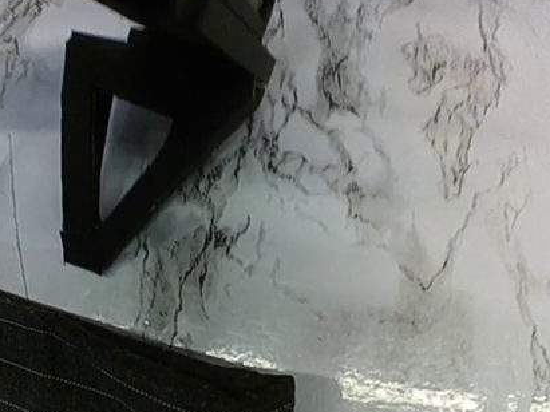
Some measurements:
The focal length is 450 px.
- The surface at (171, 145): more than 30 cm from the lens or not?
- no
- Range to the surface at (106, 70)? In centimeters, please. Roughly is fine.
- 13 cm
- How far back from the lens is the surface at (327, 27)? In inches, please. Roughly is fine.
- 7 in
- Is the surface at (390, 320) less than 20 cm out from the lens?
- yes
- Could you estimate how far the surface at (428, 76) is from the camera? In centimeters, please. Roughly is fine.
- 16 cm
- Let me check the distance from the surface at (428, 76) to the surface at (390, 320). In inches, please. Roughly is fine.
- 4 in
